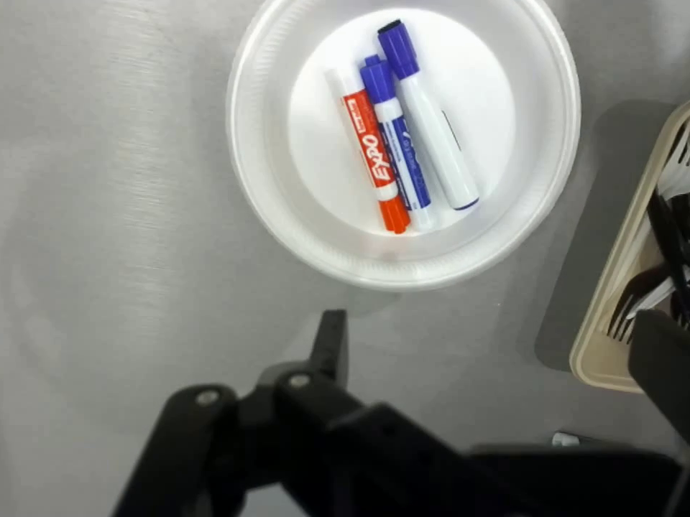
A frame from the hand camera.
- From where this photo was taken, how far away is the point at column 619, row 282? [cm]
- 38.9 centimeters
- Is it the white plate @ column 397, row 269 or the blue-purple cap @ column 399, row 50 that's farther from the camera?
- the white plate
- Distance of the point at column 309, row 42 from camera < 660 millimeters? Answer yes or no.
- yes
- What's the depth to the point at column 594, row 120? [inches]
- 13.7 inches
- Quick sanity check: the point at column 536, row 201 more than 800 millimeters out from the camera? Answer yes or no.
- no
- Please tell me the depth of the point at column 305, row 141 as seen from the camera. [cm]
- 36.4 centimeters
